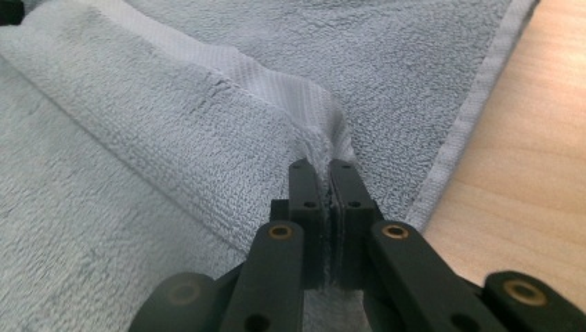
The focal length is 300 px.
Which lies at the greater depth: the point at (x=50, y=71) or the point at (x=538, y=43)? point at (x=50, y=71)
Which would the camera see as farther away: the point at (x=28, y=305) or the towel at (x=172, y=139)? towel at (x=172, y=139)
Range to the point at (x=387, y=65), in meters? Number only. 0.13
